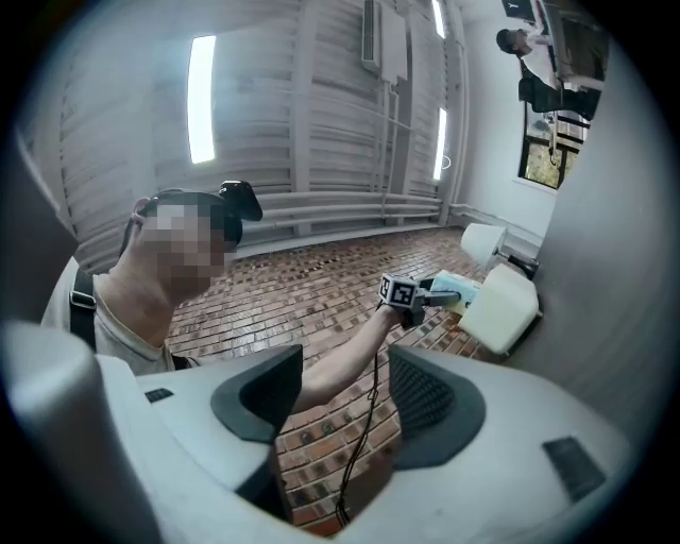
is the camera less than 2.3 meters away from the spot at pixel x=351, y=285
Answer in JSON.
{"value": true}

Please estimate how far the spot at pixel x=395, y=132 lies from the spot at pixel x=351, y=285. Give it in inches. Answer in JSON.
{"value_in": 86.0}

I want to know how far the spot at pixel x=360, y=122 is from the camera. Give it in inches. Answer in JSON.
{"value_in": 66.7}

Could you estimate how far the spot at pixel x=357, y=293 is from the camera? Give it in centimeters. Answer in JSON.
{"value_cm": 101.5}

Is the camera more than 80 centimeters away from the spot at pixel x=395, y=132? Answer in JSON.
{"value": true}

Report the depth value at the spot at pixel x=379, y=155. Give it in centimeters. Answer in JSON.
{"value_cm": 202.5}

